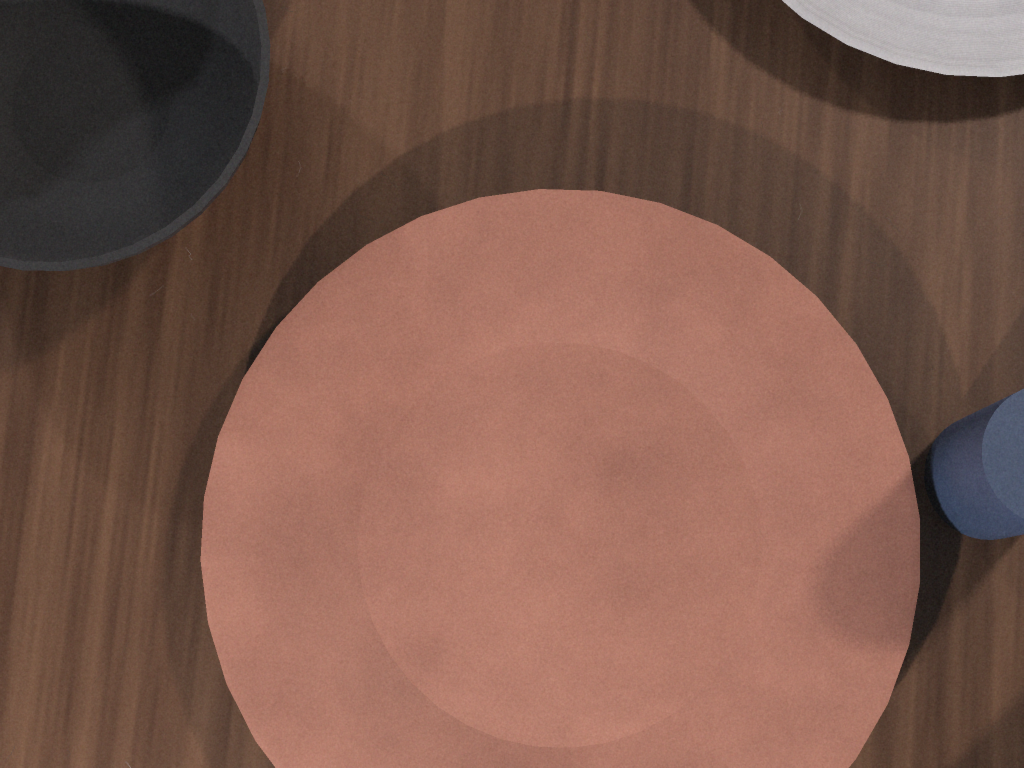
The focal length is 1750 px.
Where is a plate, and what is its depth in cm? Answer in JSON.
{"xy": [560, 505], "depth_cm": 60.9}
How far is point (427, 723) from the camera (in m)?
0.596
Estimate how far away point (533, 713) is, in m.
0.599
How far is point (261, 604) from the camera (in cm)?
59.4
